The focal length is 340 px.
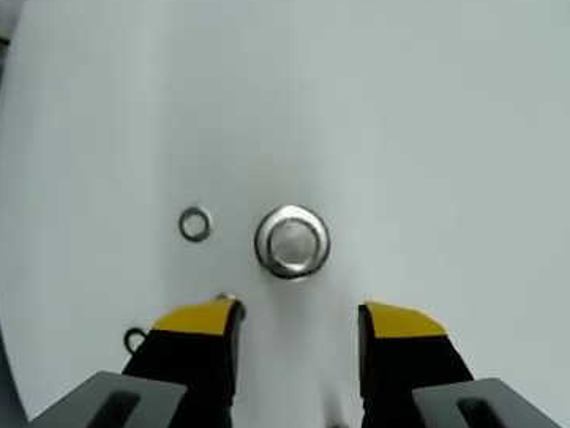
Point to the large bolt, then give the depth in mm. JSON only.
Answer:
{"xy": [292, 244], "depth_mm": 166}

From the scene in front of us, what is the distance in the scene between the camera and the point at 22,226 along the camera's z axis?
0.178 meters

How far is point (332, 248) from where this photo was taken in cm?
17.8

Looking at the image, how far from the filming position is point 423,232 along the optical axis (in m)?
0.179

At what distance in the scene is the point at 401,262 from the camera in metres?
0.177

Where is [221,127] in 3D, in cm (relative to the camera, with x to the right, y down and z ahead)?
(-3.6, -4.9, 18.5)

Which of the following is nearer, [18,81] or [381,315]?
[381,315]

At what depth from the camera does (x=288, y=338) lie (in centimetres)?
17.3

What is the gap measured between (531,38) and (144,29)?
30.7cm

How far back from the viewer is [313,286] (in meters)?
0.176

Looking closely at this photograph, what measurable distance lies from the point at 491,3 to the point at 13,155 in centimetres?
39.5

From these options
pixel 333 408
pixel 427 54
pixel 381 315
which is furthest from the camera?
pixel 427 54

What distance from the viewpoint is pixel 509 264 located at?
17.7 cm

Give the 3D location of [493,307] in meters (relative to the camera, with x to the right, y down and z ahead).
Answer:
(0.127, 0.063, 0.174)

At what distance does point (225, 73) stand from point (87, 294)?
0.160 metres

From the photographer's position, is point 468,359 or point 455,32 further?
point 455,32

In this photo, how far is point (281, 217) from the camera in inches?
6.80

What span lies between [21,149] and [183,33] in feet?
0.478
